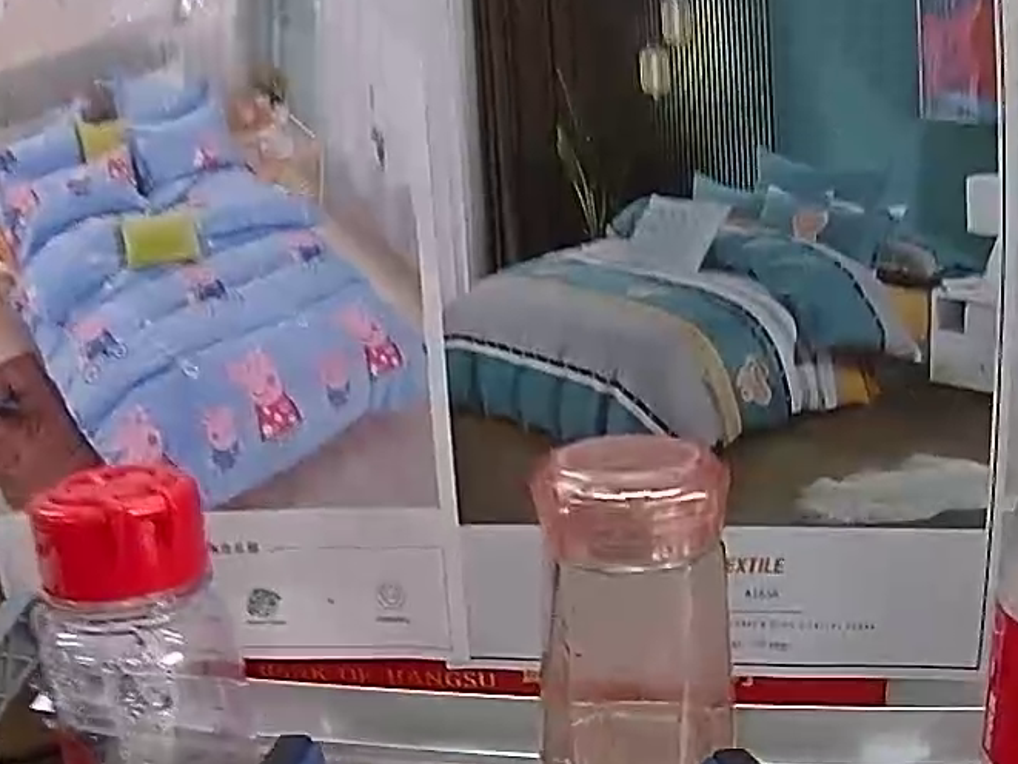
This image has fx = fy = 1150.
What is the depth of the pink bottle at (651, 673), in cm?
31.5
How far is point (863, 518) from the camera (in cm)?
39.5
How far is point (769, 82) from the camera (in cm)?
35.8
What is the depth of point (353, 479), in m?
0.419
